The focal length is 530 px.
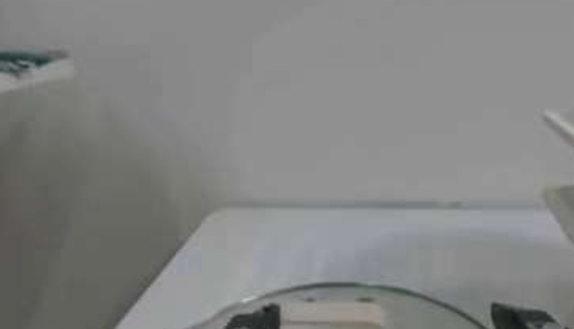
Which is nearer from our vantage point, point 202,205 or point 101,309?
point 202,205

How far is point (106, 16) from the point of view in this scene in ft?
2.288

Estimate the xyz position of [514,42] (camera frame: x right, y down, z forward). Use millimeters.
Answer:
(271, -146, 603)

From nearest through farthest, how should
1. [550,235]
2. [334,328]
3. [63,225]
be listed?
1. [334,328]
2. [550,235]
3. [63,225]

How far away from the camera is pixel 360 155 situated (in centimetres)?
68.2

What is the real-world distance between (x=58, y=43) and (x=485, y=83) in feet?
1.778

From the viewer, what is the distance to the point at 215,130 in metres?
0.712

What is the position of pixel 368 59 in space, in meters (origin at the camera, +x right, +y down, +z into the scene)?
(0.101, -0.128, 0.644)

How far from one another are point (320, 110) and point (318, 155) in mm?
59

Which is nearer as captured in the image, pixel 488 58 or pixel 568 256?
pixel 568 256

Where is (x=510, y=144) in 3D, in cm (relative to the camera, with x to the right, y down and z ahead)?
(28.4, -2.6, 63.7)

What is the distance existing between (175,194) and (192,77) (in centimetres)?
16.4

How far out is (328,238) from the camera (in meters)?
0.614

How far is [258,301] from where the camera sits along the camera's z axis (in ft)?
1.629

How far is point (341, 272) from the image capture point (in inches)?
21.02

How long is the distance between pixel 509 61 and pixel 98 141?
54.5 centimetres

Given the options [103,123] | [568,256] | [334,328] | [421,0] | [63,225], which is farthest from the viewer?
[63,225]

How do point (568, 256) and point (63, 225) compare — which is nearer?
point (568, 256)

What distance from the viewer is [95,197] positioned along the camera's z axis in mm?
776

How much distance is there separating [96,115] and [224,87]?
181 millimetres

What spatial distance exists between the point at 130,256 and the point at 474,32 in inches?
22.26

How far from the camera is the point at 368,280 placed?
514mm

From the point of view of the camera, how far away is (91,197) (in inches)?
30.57
